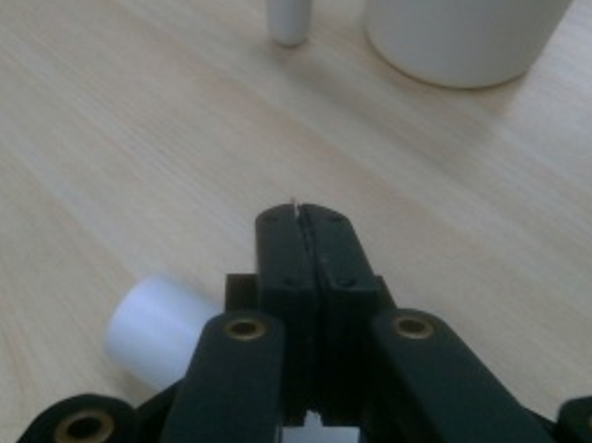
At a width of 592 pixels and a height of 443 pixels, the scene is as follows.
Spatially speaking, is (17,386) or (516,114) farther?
(516,114)

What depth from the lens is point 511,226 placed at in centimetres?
16.6

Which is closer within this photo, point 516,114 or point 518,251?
point 518,251

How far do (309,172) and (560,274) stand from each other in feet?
0.27

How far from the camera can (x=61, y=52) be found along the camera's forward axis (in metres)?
0.20

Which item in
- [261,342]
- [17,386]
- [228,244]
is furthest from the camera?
[228,244]

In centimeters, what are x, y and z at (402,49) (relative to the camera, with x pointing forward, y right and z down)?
(18.9, 3.9, -6.4)

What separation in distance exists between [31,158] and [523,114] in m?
0.18

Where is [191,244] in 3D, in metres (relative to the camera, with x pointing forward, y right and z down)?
(0.157, -0.033, 0.007)

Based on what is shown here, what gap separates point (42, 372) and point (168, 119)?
9.7cm

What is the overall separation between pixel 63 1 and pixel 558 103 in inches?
8.37

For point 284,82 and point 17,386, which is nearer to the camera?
point 17,386

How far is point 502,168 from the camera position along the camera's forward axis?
178 millimetres

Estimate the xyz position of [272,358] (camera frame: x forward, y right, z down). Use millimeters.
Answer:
(64, -3, 17)

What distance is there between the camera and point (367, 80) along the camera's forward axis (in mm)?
198

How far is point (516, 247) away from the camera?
0.16m

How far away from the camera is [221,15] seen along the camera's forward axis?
217 mm

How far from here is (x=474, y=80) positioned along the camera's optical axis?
0.622ft

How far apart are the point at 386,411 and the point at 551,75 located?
7.06 inches

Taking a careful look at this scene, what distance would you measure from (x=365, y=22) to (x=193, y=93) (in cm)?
7.7

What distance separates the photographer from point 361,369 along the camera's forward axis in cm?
7.7

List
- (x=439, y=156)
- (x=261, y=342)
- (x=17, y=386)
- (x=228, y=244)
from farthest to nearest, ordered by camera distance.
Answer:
1. (x=439, y=156)
2. (x=228, y=244)
3. (x=17, y=386)
4. (x=261, y=342)

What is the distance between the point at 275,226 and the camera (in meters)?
0.10
